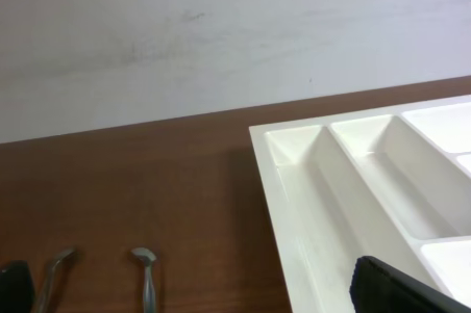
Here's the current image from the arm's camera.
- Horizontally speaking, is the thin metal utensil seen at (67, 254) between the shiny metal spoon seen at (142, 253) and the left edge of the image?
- yes
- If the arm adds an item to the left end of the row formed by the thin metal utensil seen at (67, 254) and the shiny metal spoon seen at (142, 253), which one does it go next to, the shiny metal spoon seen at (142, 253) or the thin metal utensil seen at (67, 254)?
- the thin metal utensil
